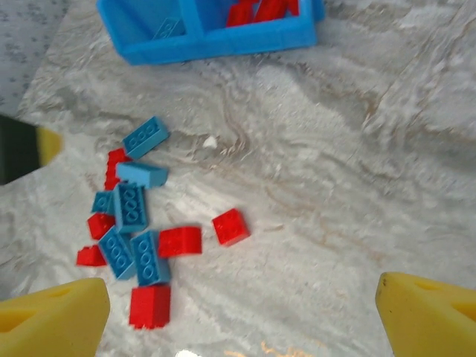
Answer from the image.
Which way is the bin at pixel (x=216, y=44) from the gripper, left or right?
left
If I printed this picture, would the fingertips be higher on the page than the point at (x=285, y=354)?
Yes.
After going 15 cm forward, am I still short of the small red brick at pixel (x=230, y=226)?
Yes.
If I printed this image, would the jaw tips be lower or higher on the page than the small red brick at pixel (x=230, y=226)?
Lower.
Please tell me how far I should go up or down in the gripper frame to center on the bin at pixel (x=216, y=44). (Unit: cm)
up: 6.9
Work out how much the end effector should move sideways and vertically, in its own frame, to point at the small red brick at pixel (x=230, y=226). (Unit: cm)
left: 0.9, down: 10.9
